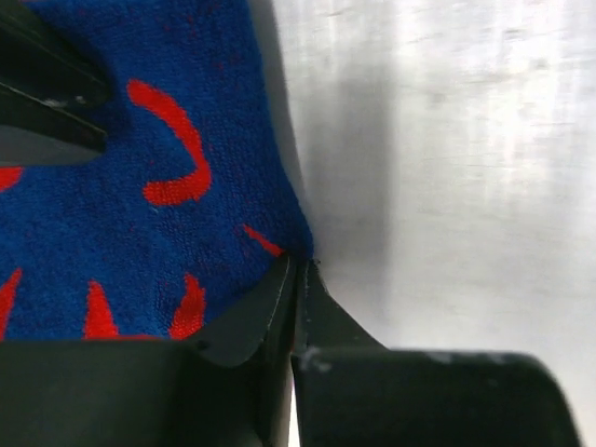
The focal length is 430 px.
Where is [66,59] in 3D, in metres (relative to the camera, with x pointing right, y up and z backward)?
(-0.069, 0.048, -0.126)

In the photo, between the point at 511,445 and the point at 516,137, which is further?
the point at 516,137

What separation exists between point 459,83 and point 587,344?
0.10 metres

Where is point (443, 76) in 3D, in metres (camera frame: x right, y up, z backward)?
(0.041, 0.042, -0.119)

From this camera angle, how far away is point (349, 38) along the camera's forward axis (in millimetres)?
120

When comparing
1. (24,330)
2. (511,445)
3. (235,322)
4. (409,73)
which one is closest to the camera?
(511,445)

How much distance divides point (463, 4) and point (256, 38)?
59mm

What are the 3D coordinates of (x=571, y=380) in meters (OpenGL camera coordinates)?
(0.102, -0.058, -0.154)

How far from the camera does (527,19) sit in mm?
108

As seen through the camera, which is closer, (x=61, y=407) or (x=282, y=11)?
(x=61, y=407)

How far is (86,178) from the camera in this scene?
151 millimetres

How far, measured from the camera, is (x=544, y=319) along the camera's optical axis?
14.5 centimetres

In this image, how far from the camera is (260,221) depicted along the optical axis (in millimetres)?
143

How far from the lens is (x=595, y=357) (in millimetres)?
147

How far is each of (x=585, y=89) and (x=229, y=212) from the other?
0.366ft

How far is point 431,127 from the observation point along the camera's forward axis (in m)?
0.13

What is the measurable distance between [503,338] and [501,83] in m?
0.09

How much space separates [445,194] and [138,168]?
4.03 inches

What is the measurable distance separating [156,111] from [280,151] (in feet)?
0.14

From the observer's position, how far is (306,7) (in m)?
0.12

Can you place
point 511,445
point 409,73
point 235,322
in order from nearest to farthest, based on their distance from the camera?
1. point 511,445
2. point 235,322
3. point 409,73

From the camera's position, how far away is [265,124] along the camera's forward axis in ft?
0.43

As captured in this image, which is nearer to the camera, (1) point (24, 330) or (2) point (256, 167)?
(2) point (256, 167)
